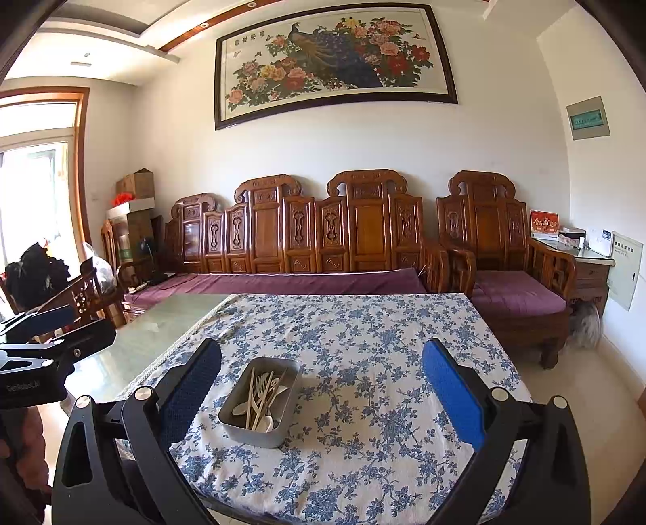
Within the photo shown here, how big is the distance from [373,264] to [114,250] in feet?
6.790

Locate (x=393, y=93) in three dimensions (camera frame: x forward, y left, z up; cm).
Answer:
(131.0, -48.4, 121.5)

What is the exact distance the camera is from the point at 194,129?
1.684 meters

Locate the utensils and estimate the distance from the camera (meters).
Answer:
(263,398), 0.458 meters

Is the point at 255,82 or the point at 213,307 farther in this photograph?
the point at 255,82

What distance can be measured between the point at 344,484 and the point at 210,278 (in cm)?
170.2

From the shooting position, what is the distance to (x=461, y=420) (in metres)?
0.070

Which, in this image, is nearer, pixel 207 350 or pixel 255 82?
pixel 207 350

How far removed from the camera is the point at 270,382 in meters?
0.510

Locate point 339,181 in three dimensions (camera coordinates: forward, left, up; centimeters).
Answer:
(156.1, -11.8, 60.3)

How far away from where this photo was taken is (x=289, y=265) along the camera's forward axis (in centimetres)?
170.3

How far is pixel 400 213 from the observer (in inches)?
59.13

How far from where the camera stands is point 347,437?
0.378 metres

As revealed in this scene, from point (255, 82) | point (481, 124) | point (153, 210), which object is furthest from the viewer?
point (153, 210)

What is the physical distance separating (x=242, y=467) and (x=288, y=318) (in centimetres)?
55.0

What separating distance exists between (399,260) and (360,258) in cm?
25.4

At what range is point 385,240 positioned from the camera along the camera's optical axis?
1540 millimetres

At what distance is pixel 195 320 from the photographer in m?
0.861
